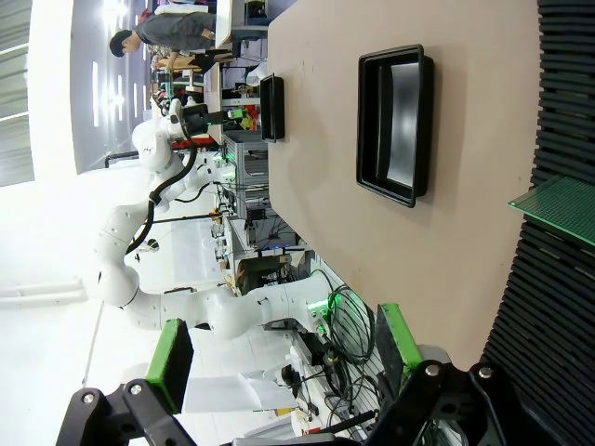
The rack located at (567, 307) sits 0.20 m from the camera.
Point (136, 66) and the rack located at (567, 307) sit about 7.69 m from each other.
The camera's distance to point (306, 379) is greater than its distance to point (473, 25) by 0.91 m.
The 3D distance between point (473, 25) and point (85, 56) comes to 4.93 m.
